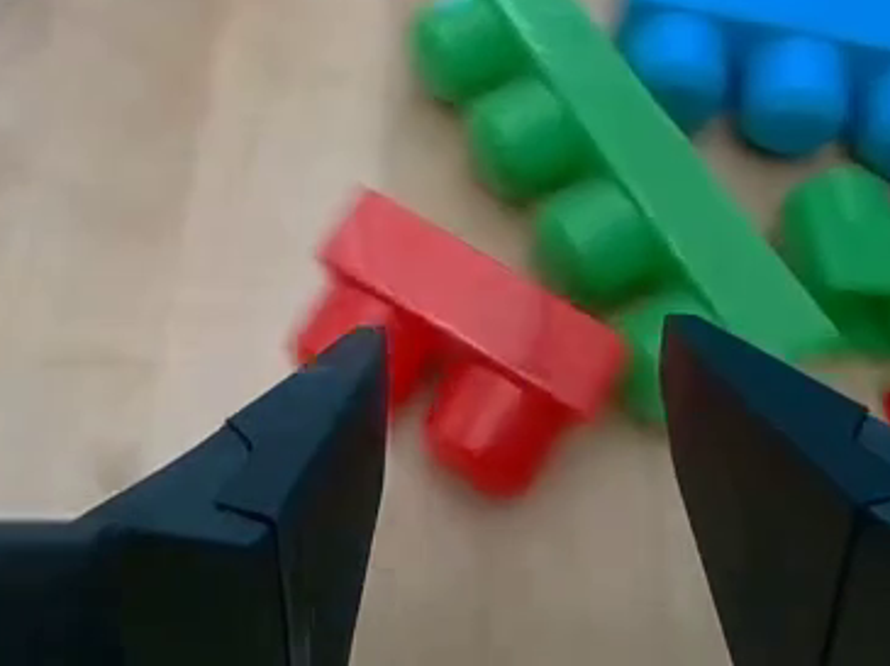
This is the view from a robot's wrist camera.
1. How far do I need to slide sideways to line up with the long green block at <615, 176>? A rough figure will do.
Right by 3 cm.
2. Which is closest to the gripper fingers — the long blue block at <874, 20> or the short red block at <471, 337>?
The short red block.
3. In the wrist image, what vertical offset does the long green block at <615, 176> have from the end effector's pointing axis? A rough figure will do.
Up by 1 cm.
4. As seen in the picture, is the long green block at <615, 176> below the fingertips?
No.
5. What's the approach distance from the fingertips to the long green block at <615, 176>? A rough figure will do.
7 cm.
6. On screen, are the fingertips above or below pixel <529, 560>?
Above.
